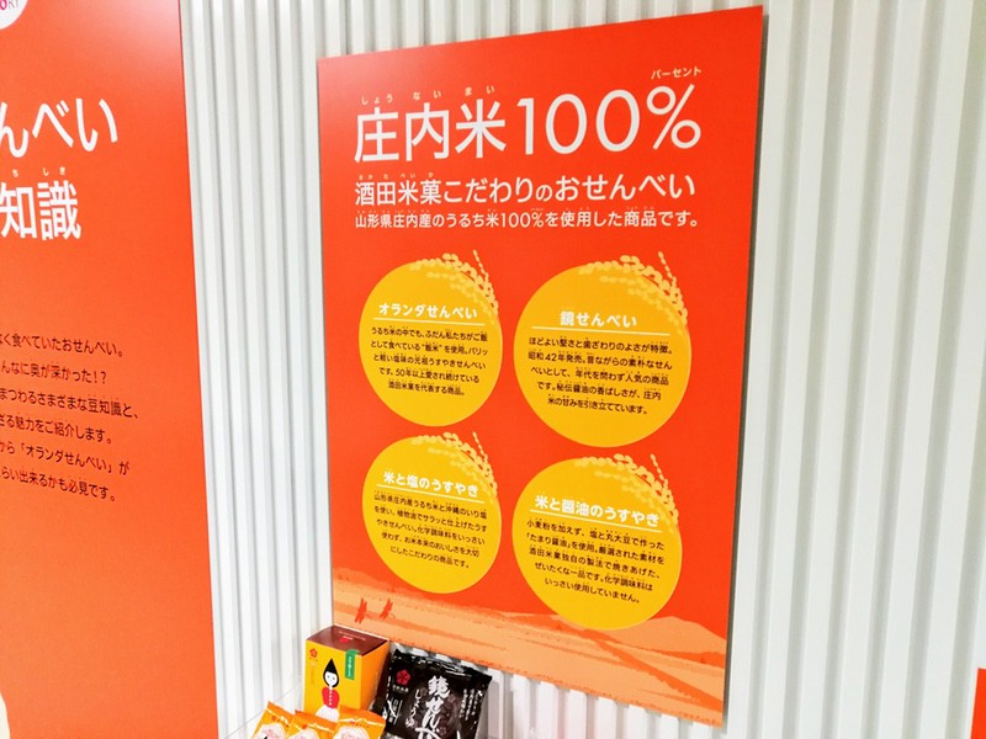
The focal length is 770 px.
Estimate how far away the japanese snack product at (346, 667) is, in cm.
140.8
